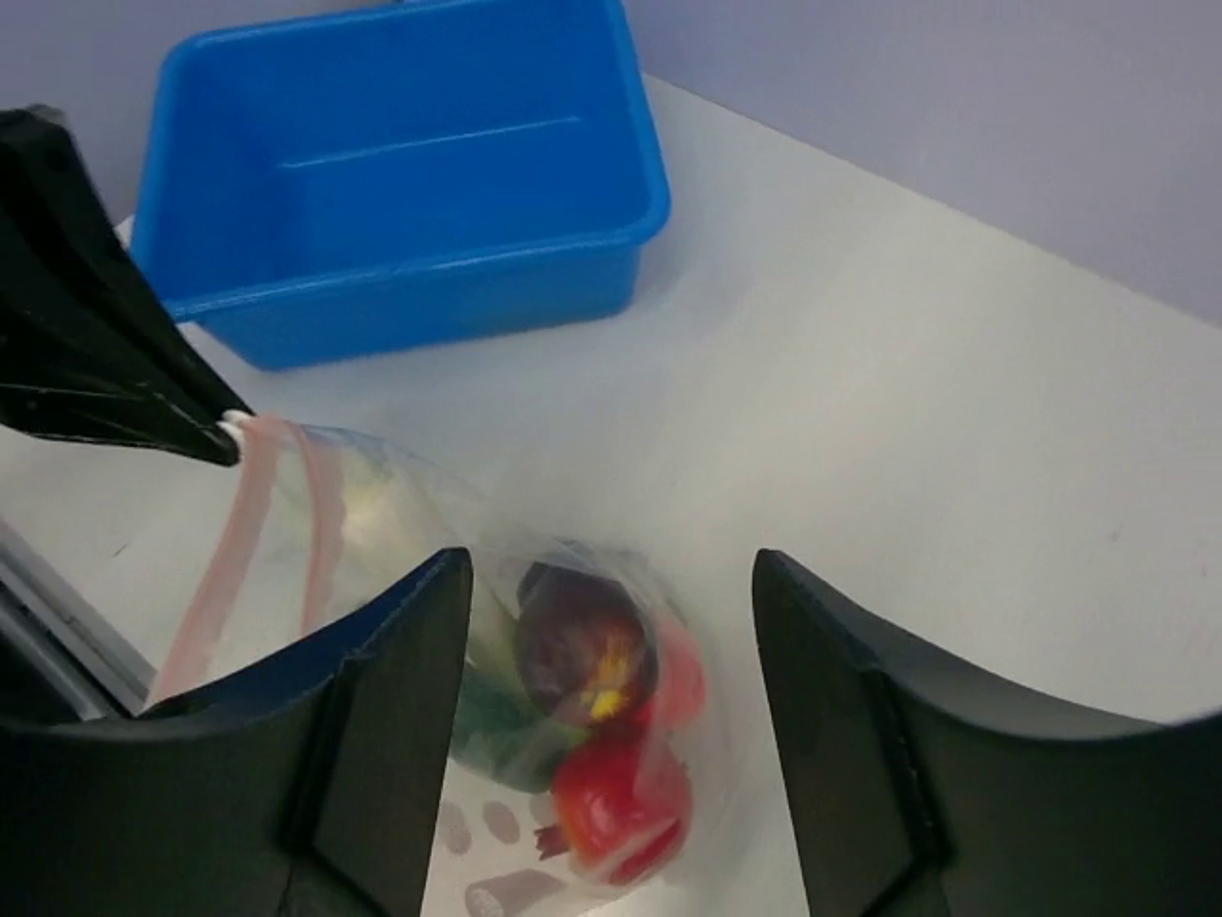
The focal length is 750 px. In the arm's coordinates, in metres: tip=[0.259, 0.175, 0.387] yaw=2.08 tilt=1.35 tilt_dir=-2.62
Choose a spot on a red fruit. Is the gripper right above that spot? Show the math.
Red fruit: pixel (621, 791)
Spot straight below the gripper: (647, 743)
Error right in the image: about -0.014 m
Error up in the image: about -0.022 m
Image right, in the arm's axes = (cos(yaw), sin(yaw)) = (cos(2.08), sin(2.08)) = (-0.487, 0.873)
Image up, in the arm's axes = (-sin(yaw), cos(yaw)) = (-0.873, -0.487)
Move = error right * image right + error up * image up = -0.014 * (-0.487, 0.873) + (-0.022) * (-0.873, -0.487) = (0.026, -0.002) m
New position = tip + move = (0.259, 0.175) + (0.026, -0.002) = (0.285, 0.173) m
Length of the move = sqrt(0.026^2 + (-0.002)^2) = 0.026 m
Lined up (within 0.02 m)? 0.026 >= 0.02, so no
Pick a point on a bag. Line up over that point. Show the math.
Bag: pixel (579, 791)
Spot straight below the gripper: (647, 743)
Error right in the image: about -0.033 m
Error up in the image: about -0.023 m
Image right, in the arm's axes = (cos(yaw), sin(yaw)) = (cos(2.08), sin(2.08)) = (-0.487, 0.873)
Image up, in the arm's axes = (-sin(yaw), cos(yaw)) = (-0.873, -0.487)
Move = error right * image right + error up * image up = -0.033 * (-0.487, 0.873) + (-0.023) * (-0.873, -0.487) = (0.036, -0.018) m
New position = tip + move = (0.259, 0.175) + (0.036, -0.018) = (0.295, 0.157) m
Length of the move = sqrt(0.036^2 + (-0.018)^2) = 0.040 m
Lined up to begin with (within 0.02 m)? 0.040 >= 0.02, so no
